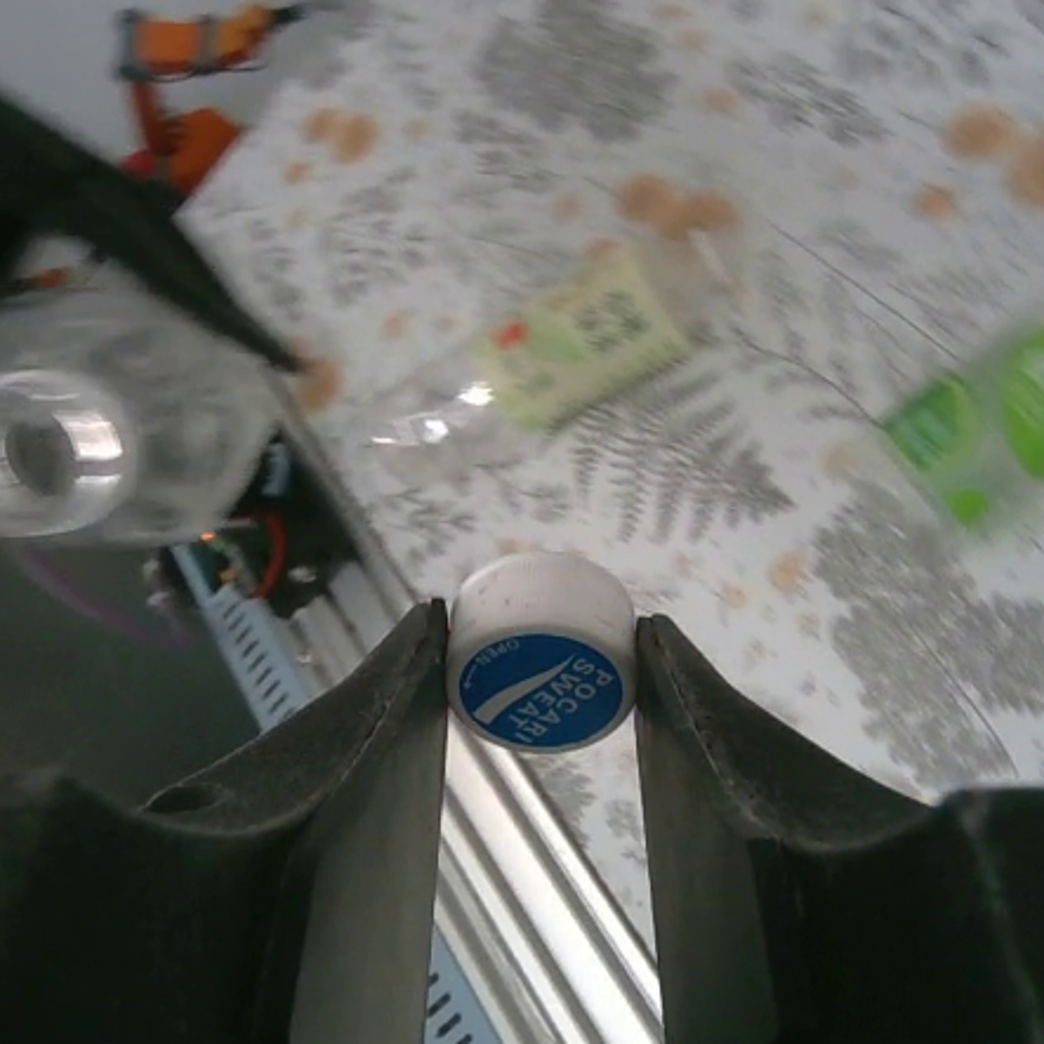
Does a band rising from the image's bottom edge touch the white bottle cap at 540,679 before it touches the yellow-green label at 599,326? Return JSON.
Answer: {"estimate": "yes"}
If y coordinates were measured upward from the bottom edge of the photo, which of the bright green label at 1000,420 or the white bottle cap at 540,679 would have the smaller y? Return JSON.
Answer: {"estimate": "the white bottle cap"}
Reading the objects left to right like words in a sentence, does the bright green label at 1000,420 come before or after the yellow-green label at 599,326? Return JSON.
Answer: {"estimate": "after"}
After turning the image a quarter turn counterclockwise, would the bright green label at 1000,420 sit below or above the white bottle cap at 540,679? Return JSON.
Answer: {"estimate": "above"}
